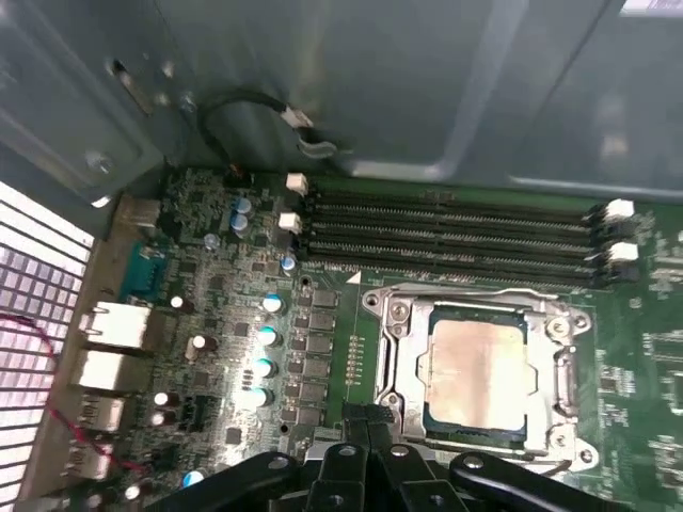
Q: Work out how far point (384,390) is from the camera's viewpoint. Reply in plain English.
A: Around 18.1 cm.
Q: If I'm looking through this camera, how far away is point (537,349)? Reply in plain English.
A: Point (537,349) sits about 18.1 cm away.
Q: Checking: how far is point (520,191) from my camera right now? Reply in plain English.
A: Roughly 21.0 cm from the viewpoint.
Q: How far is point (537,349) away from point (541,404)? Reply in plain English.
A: Approximately 2.3 cm.
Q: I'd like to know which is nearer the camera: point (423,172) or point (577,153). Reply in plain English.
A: Point (577,153) is closer.
